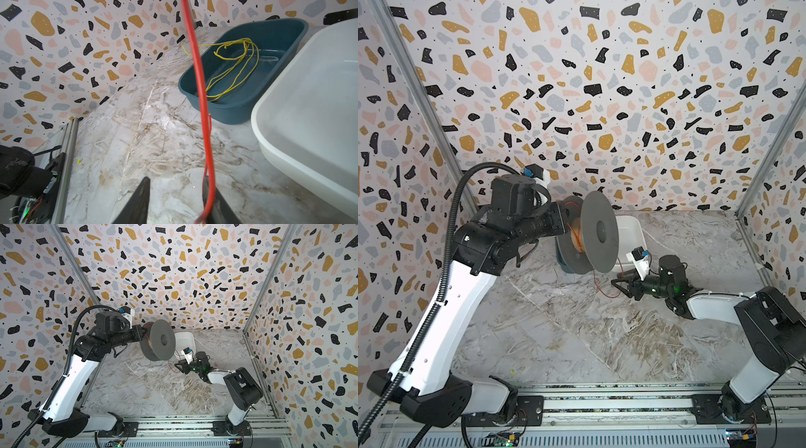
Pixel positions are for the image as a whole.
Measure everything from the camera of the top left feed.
Query: Distance the end effector must still advance to draw even with the teal bin at pixel (271, 29)?
Result: 26.0 centimeters.
Query: With depth held fixed, what translation aligns the gripper with the teal bin at pixel (271, 29)?
Result: 21.5 centimeters right, 11.2 centimeters up.
